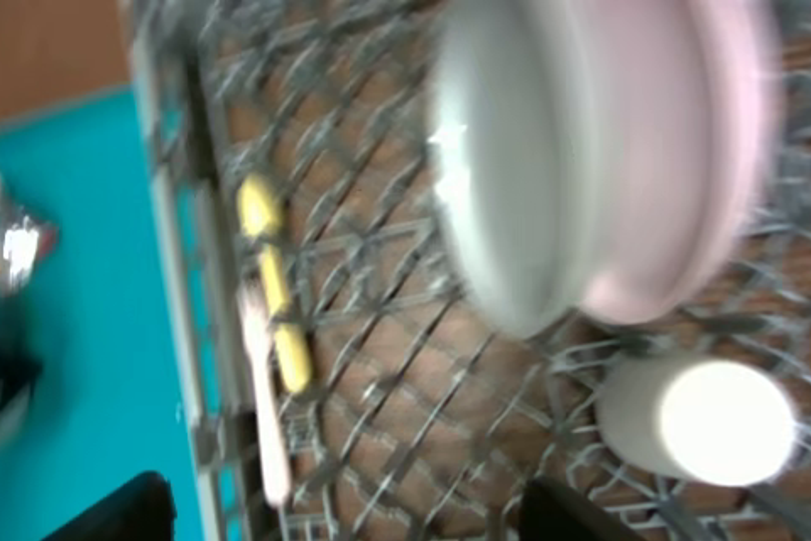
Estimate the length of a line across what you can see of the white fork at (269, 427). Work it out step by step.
True size ≈ 16.2 cm
Endpoints: (250, 284), (280, 506)
Size in the image = √((280 − 250)² + (506 − 284)²) = 224 px
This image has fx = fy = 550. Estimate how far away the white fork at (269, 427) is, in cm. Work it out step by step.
Depth = focal length × true size ÷ size in the image = 550 × 16.2 ÷ 224 = 39.8 cm
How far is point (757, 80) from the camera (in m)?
0.182
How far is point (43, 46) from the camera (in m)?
0.508
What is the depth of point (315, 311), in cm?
40.8
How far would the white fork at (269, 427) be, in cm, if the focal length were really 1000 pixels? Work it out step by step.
Depth = focal length × true size ÷ size in the image = 1000 × 16.2 ÷ 224 = 72.3 cm
